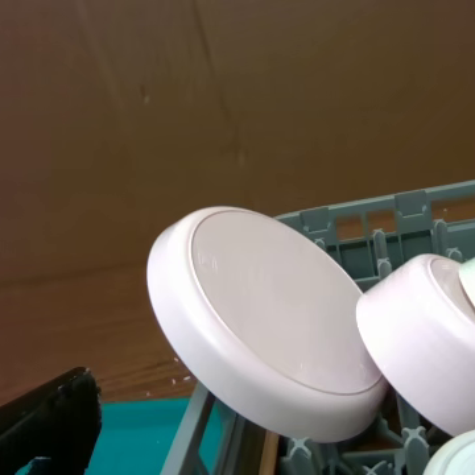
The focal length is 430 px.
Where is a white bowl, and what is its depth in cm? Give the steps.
Position in the image: (253, 296)
Endpoints: (171, 225), (369, 423)
Size in the image = sqrt((369 - 171)^2 + (423 - 225)^2) = 280 px
Actual size: about 16.8 cm
Depth = focal length * actual size / size in the image = 430 * 16.8 / 280 = 25.8 cm
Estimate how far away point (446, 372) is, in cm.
21.3
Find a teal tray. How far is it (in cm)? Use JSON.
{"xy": [139, 422], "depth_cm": 35.6}
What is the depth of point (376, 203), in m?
0.42
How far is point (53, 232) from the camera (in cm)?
67.5
